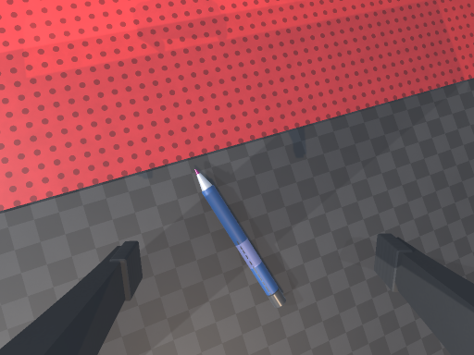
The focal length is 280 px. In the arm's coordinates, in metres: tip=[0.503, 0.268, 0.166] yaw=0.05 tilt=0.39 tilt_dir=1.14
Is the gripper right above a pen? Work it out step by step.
Pen: at (241, 241)
Going straight down, the gripper lands at: (226, 236)
Gap right in the picture ≈ 0.010 m
Gap up in the picture ≈ -0.003 m
Picture right, in the arm's axes = (cos(yaw), sin(yaw)) = (cos(0.05), sin(0.05)) = (0.999, 0.050)
Picture up, in the arm's axes = (-sin(yaw), cos(yaw)) = (-0.050, 0.999)
Move = gap right × picture right + gap up × picture up = 0.010 × (0.999, 0.050) + (-0.003) × (-0.050, 0.999) = (0.010, -0.002) m
Target = tip + move = (0.503, 0.268) + (0.010, -0.002) = (0.513, 0.266) m
Length of the move = √(0.010² + (-0.002)²) = 0.010 m
Lined up (within 0.02 m)? 0.010 < 0.02, so yes
